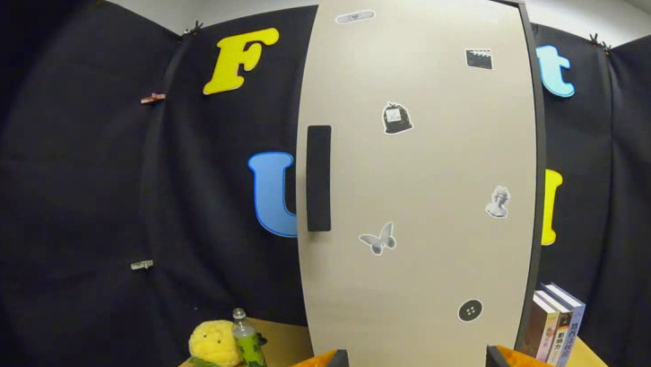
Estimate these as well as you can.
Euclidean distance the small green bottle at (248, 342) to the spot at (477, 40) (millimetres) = 752
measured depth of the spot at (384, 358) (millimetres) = 334
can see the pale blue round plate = no
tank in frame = no
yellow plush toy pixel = (212, 345)
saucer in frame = no
